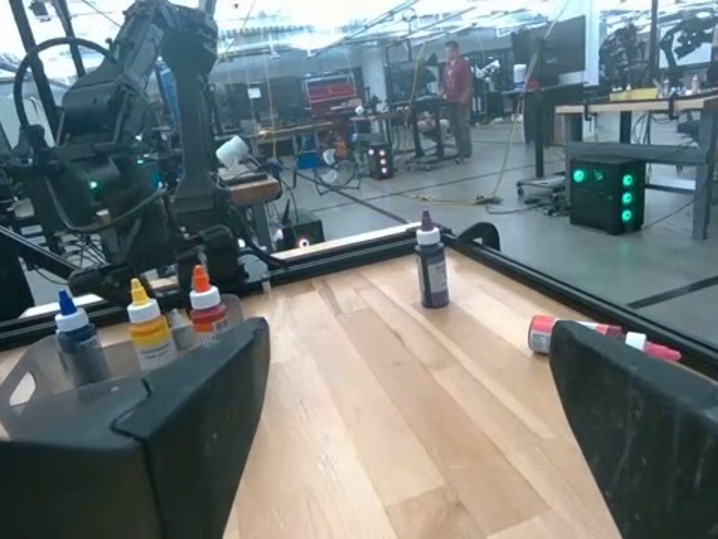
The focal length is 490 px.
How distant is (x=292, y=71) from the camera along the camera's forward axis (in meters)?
4.378

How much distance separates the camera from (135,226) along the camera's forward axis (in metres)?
0.519

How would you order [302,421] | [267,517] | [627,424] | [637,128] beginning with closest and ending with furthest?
[627,424] < [267,517] < [302,421] < [637,128]

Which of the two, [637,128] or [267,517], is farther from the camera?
[637,128]

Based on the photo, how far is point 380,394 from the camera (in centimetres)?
44.1

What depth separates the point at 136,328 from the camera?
1.524 feet

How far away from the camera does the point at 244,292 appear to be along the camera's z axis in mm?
744

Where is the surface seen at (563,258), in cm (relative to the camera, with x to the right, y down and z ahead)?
(119.7, -6.6, 281.2)

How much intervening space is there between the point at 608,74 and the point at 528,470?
3.172m

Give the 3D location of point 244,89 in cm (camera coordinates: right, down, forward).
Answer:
(-101.0, -159.4, 426.9)

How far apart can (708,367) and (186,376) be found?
1.458 ft

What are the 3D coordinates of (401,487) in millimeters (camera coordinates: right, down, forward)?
(30, 150, 333)

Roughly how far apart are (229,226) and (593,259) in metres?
2.558

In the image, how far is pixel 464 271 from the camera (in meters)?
0.700

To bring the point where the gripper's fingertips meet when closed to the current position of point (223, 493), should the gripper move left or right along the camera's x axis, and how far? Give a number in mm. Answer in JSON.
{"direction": "left", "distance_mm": 35}

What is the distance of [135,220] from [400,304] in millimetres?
327

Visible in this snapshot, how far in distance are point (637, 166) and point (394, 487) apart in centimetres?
324.9

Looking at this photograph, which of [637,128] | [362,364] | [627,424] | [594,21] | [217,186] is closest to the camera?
[627,424]

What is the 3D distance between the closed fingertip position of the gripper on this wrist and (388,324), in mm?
468

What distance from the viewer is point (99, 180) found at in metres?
0.468

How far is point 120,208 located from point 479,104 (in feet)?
15.254

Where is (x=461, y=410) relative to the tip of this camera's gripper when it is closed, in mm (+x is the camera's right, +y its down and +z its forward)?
(74, 99, 292)

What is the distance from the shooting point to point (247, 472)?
1.219 feet

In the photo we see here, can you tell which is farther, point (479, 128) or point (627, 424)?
point (479, 128)

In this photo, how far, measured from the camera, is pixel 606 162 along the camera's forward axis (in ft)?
9.973

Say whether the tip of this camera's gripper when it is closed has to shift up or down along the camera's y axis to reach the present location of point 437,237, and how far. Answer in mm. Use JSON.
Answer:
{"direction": "up", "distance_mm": 57}

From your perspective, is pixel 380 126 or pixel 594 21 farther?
pixel 380 126
